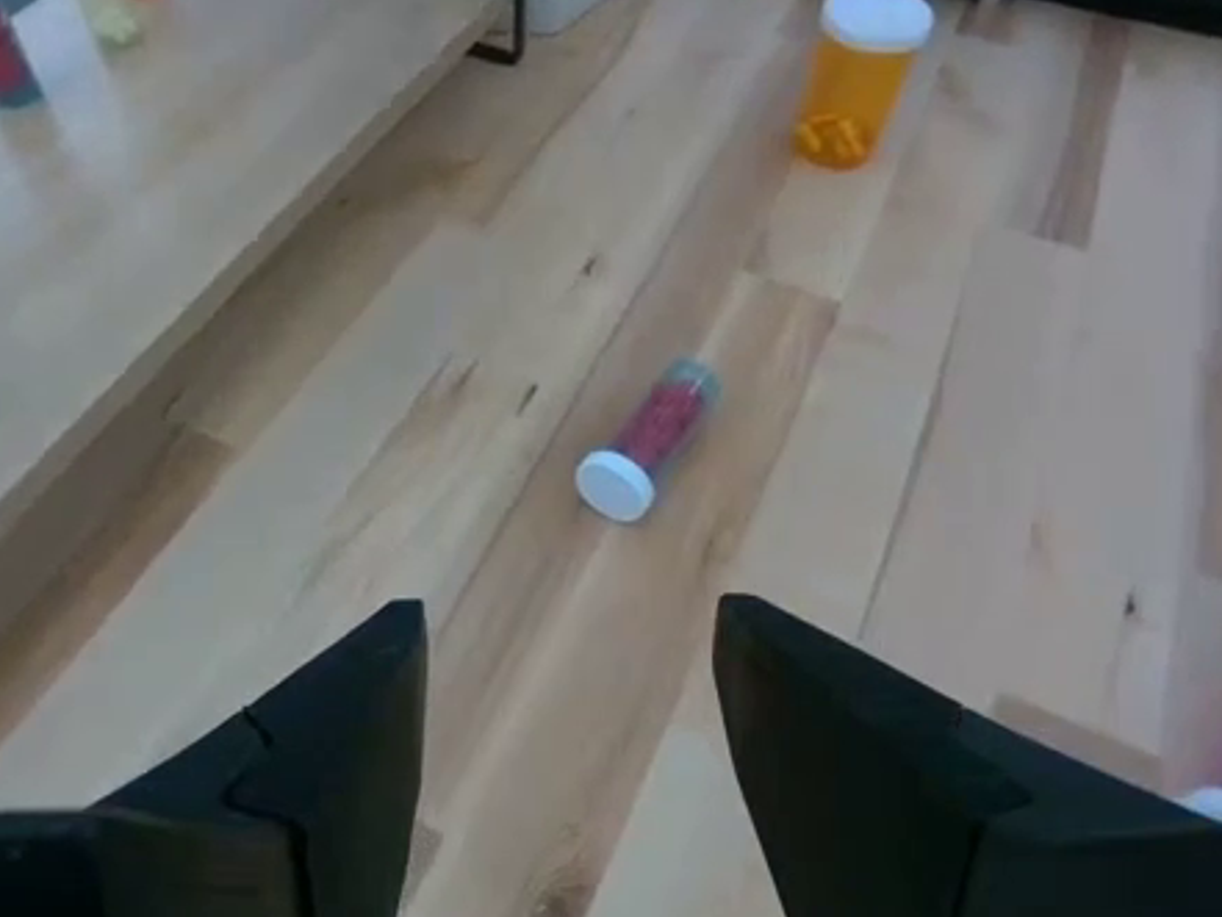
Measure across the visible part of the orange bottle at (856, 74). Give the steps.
Real size: about 4.0 cm
Endpoints: (815, 55), (898, 94)
Apparent size = sqrt((898 - 815)^2 + (94 - 55)^2) = 92 px
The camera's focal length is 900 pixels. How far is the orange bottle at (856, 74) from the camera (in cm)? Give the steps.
Depth = focal length * real size / apparent size = 900 * 4.0 / 92 = 39.1 cm
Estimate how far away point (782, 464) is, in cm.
32.6
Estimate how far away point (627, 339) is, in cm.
36.2
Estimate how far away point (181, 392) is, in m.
0.35
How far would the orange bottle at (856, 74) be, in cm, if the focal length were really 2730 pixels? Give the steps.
Depth = focal length * real size / apparent size = 2730 * 4.0 / 92 = 118.7 cm
